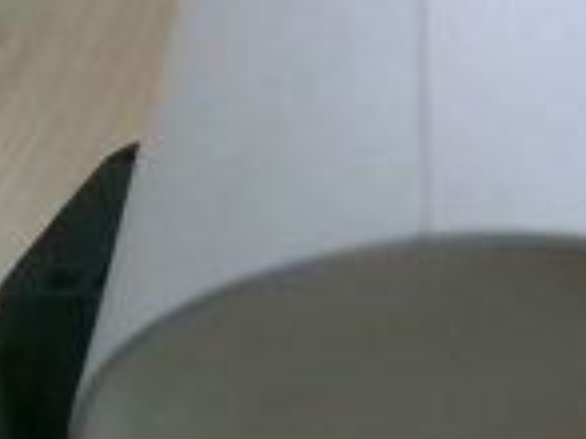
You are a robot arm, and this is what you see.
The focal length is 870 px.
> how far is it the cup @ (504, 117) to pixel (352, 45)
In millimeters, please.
Approx. 13 mm
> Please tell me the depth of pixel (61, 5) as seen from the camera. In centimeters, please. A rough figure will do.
Approx. 24 cm
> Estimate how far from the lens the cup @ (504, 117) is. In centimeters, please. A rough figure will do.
Approx. 5 cm
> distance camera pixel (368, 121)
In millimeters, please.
Approx. 57 mm
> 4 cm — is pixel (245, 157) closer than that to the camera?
No
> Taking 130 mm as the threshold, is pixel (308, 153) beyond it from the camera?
No
